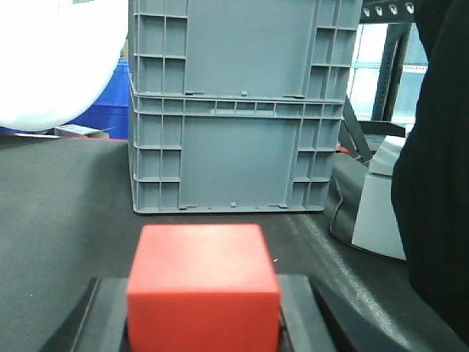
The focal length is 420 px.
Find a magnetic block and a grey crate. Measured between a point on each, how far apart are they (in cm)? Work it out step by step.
Magnetic block: at (202, 290), depth ~ 8.3 cm
Grey crate: at (223, 110), depth ~ 80.0 cm
Offset across the image ~ 17.5 cm
Depth offset = 80.0 - 8.3 = 71.7 cm
Distance = sqrt(offset across the image**2 + depth offset**2) = sqrt(17.5**2 + 71.7**2) = 73.8 cm
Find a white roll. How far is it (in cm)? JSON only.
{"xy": [12, 59], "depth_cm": 114.4}
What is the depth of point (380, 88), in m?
2.291
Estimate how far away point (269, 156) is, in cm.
85.0
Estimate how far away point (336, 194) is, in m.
1.027
